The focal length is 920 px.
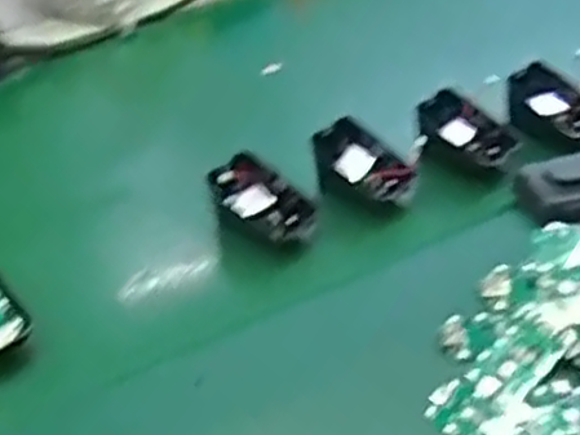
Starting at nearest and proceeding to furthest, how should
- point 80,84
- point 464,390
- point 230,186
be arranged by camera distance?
point 464,390 < point 230,186 < point 80,84

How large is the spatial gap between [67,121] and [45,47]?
0.264 ft

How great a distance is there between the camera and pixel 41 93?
818 mm

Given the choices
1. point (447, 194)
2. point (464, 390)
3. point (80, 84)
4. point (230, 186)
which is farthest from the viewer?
point (80, 84)

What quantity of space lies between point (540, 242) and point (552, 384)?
0.319 feet

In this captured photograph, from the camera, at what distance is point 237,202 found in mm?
588

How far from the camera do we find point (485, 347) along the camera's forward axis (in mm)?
507

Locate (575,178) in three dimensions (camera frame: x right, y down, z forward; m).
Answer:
(0.180, -0.025, 0.586)

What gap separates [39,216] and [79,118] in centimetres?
9.8

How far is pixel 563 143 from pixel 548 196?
0.076 metres

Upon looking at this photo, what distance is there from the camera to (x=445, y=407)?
1.567 ft

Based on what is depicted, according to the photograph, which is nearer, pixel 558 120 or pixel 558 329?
pixel 558 329

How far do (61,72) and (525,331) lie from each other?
0.495 m

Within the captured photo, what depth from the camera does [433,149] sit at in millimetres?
645

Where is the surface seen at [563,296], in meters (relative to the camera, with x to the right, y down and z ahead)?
(0.154, 0.044, 0.525)

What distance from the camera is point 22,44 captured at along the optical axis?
0.794m

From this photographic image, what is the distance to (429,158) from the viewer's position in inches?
25.50

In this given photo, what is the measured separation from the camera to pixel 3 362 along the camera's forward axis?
514mm

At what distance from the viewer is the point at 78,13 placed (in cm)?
86.2

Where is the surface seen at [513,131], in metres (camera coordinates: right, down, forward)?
(0.157, -0.061, 0.647)

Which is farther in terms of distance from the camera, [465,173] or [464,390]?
[465,173]

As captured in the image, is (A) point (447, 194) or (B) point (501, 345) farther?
(A) point (447, 194)

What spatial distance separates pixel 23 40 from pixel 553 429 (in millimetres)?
564
